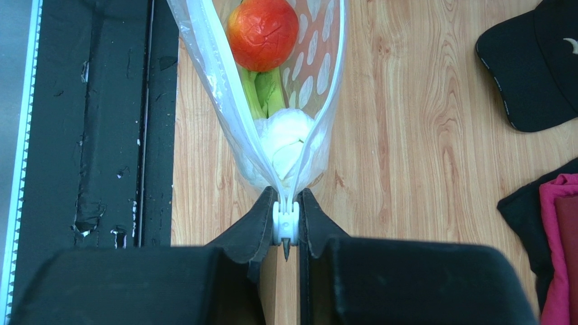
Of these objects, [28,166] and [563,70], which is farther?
[563,70]

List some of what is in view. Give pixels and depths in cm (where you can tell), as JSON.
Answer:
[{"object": "zipper", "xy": [286, 222], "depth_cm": 10.9}, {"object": "red-yellow round fruit", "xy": [263, 32], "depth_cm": 18.2}, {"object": "pale-green-and-white stalk", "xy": [268, 91]}]

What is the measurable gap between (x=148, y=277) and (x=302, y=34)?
187 millimetres

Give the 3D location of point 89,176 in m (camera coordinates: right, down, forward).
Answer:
(-0.222, 0.017, 0.328)

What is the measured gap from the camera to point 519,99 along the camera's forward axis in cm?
38.9

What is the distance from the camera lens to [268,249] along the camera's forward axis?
0.090 meters

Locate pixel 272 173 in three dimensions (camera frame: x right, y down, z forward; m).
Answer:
(-0.005, 0.005, 0.121)

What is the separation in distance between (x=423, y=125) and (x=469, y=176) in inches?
3.72

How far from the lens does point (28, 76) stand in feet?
1.089

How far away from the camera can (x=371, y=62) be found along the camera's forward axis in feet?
1.306

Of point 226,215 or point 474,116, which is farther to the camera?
point 474,116

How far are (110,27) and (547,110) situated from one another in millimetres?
587

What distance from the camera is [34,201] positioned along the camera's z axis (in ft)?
1.037

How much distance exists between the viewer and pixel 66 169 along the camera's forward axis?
0.324 metres

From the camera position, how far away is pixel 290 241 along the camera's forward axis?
0.109m

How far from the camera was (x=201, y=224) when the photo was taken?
0.341 meters

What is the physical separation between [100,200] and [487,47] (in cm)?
53.8

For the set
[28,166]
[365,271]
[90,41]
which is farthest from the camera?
[90,41]
